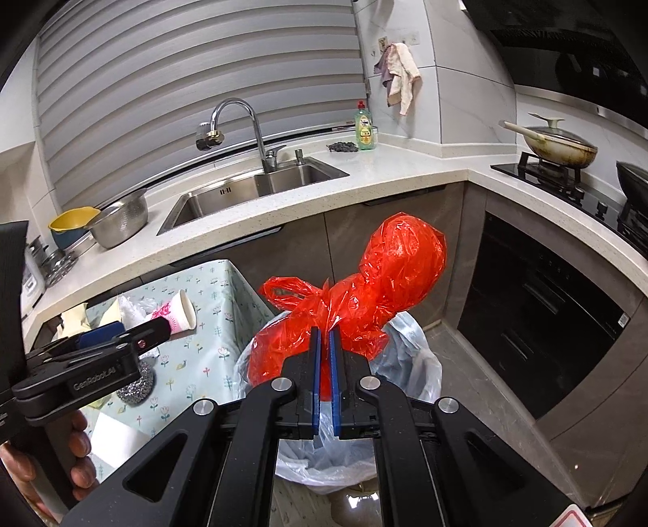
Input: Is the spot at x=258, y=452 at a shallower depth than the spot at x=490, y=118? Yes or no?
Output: Yes
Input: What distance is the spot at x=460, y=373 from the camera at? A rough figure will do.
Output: It's roughly 92 centimetres from the lens.
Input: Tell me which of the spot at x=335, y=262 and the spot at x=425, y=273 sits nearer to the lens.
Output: I'd say the spot at x=425, y=273.
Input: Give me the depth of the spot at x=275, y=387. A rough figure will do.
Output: That's 8 centimetres.
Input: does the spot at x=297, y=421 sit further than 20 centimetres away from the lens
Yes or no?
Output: No
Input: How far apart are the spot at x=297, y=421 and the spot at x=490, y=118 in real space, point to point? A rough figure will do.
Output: My estimate is 120 centimetres.
